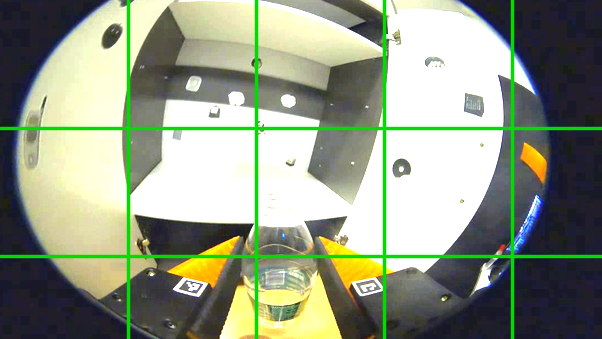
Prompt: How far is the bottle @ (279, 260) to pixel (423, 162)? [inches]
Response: 10.5 in

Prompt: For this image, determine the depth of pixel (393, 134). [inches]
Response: 11.9 in

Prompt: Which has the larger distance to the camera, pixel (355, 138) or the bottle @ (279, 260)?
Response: Pixel (355, 138)

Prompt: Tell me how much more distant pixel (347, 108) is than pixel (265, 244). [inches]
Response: 12.9 in

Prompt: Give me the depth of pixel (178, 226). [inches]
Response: 15.2 in

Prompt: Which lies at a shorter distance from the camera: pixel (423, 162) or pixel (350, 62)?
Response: Pixel (423, 162)

